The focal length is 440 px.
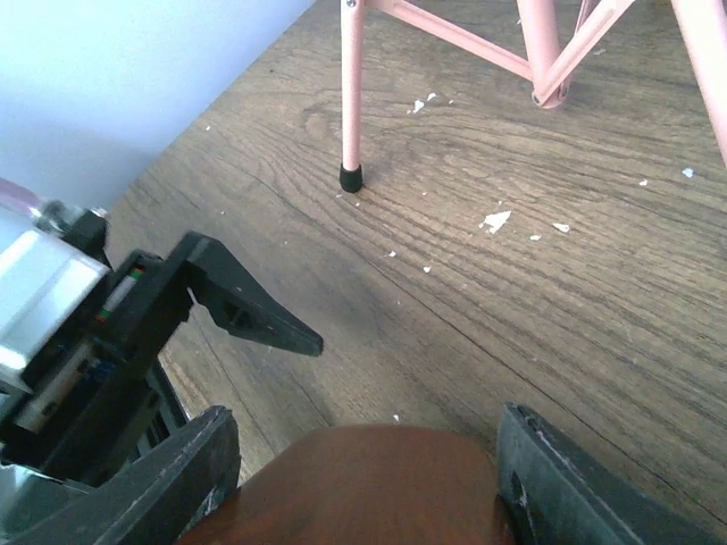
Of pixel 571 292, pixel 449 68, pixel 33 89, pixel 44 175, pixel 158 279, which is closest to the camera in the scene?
pixel 158 279

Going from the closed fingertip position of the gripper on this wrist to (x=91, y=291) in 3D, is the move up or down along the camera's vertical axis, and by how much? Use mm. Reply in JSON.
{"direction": "up", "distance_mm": 28}

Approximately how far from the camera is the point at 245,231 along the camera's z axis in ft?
1.415

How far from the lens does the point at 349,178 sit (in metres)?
0.372

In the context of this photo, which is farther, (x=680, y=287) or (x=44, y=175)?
(x=44, y=175)

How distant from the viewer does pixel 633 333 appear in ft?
0.746

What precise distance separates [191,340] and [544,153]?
1.054 ft

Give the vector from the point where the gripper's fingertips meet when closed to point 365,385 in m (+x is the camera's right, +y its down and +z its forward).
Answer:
(0.001, 0.038, 0.189)

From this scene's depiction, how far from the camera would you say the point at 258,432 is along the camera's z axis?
0.993 feet

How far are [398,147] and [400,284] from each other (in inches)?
5.67

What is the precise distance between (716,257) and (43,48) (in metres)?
0.717

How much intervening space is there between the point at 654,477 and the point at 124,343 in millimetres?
238

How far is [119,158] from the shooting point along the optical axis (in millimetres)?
652

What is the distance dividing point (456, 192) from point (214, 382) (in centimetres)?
23.7

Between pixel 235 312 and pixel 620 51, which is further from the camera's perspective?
pixel 620 51

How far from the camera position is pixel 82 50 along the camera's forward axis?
0.571 meters

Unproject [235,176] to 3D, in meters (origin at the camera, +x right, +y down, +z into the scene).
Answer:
(-0.140, -0.107, 0.494)

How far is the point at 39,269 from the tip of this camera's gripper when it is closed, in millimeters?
110

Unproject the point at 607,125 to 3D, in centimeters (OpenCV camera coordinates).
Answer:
(16.9, -10.1, 30.2)

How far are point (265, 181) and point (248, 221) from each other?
0.173 ft

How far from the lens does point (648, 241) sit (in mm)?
248

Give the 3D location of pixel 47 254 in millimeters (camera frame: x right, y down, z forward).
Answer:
(-96, -5, 133)

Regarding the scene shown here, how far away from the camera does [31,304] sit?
0.127 meters

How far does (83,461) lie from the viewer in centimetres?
19.4

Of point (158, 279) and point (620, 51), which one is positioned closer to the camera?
point (158, 279)

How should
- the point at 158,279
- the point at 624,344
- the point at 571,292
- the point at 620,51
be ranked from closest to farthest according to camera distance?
the point at 158,279 < the point at 624,344 < the point at 571,292 < the point at 620,51

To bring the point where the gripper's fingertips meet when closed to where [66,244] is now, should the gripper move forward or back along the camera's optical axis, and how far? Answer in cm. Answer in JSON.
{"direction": "forward", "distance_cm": 4.3}
